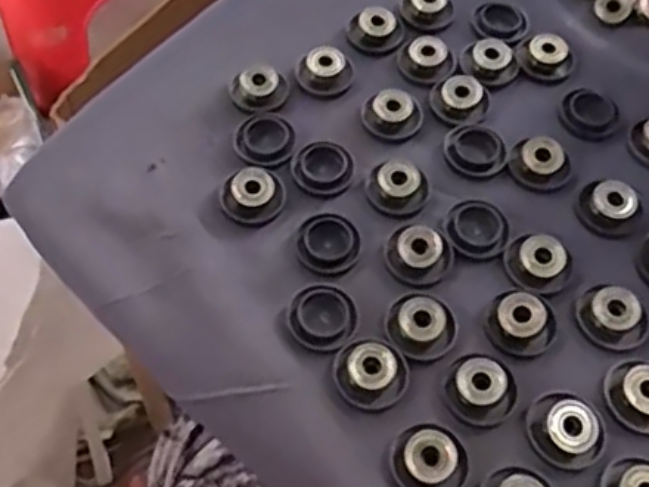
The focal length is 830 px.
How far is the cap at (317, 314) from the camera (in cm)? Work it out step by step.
Edge pixels: (286, 318), (356, 318)
Actual size ≈ 3.3 cm
Size in pixels = 356 - 286 = 70 px
Depth = focal length · actual size / size in pixels = 830 · 3.3 / 70 = 39.1 cm
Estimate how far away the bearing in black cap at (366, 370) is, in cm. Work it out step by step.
Edge pixels: (334, 373), (407, 373)
Actual size ≈ 3.3 cm
Size in pixels = 407 - 334 = 73 px
Depth = focal length · actual size / size in pixels = 830 · 3.3 / 73 = 37.5 cm
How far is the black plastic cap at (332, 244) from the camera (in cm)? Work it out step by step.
Edge pixels: (296, 244), (359, 244)
Actual size ≈ 3.2 cm
Size in pixels = 359 - 296 = 63 px
Depth = focal length · actual size / size in pixels = 830 · 3.2 / 63 = 42.2 cm
